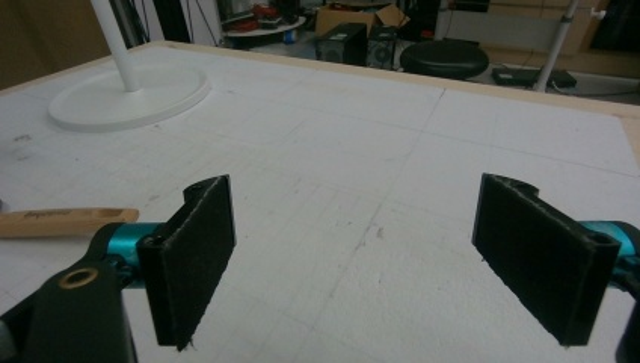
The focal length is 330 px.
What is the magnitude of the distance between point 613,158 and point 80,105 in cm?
61.4

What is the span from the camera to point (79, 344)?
45 mm

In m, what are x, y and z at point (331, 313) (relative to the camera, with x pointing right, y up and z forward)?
(0.007, -0.080, 0.198)

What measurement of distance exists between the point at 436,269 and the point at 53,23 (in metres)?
2.076

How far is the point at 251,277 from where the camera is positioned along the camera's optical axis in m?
0.220

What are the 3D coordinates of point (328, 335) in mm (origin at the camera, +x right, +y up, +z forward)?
(5, -88, 188)

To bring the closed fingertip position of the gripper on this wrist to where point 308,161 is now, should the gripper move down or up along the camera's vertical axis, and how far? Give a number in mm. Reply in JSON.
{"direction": "up", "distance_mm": 26}

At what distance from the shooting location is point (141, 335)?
191 mm

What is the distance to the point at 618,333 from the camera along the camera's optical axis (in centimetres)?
18.3

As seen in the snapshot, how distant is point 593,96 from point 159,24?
229.8 cm

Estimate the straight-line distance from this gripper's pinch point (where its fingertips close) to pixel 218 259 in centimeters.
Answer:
4.6

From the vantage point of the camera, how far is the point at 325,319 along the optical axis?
0.195 metres

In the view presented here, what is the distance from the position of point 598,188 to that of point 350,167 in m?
0.212

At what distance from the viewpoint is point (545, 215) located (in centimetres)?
7.2

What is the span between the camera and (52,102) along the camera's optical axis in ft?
1.448

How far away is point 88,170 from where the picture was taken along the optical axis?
0.329 meters

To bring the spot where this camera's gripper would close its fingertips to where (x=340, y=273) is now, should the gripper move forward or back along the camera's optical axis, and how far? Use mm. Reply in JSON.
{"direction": "forward", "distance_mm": 109}

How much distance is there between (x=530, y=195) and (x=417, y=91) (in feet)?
1.296

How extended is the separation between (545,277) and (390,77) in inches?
17.90

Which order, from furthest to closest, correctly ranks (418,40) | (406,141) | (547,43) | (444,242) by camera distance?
(418,40), (547,43), (406,141), (444,242)

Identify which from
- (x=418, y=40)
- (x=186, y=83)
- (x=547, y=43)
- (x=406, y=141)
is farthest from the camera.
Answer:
(x=418, y=40)

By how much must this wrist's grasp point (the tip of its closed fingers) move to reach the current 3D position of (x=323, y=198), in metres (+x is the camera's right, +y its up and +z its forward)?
(-0.006, -0.009, 0.168)

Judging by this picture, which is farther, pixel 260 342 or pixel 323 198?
pixel 323 198

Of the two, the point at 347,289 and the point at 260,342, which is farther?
the point at 347,289

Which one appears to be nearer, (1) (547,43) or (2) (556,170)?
(2) (556,170)

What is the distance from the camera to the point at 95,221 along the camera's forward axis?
235 millimetres

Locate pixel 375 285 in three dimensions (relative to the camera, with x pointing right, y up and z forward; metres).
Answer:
(0.036, -0.067, 0.212)
